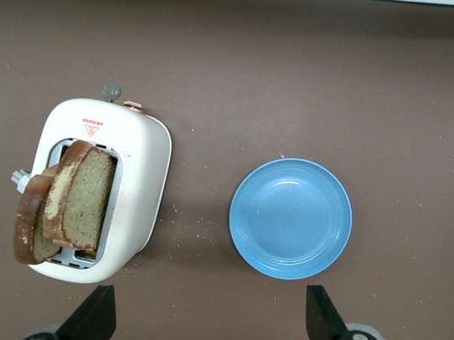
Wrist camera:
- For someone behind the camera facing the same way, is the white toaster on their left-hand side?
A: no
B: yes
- B
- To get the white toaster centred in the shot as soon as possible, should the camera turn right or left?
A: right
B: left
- B
